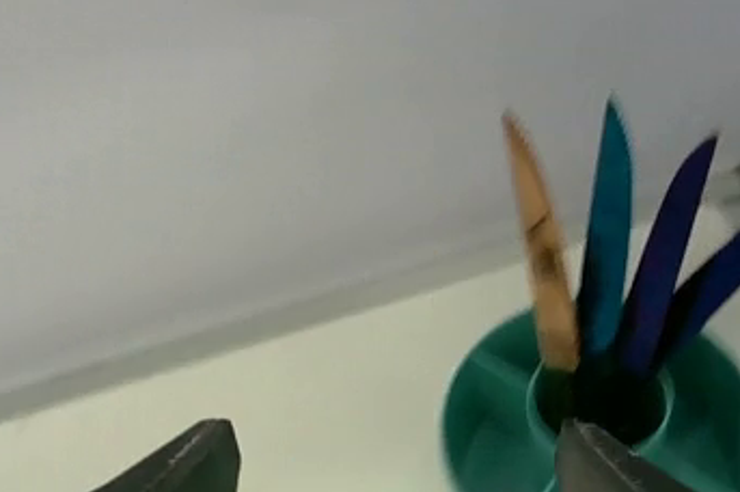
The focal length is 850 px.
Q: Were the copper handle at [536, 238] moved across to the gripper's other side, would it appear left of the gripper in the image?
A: yes
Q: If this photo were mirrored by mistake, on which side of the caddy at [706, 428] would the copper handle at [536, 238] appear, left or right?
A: right
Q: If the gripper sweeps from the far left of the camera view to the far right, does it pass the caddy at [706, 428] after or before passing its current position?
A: after
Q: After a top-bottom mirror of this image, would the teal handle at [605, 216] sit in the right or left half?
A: right
